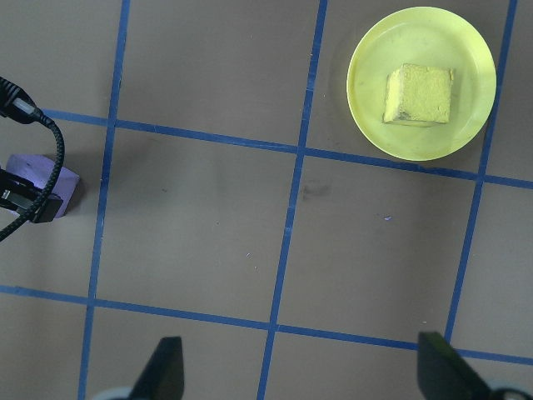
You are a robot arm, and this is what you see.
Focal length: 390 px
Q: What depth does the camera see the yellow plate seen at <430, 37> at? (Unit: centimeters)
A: 47.8cm.
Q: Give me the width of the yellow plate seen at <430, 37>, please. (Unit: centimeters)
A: 18.4cm.
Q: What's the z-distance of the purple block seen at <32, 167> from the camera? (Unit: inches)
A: 17.0in.
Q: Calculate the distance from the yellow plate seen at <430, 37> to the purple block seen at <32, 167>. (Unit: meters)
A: 0.498m.
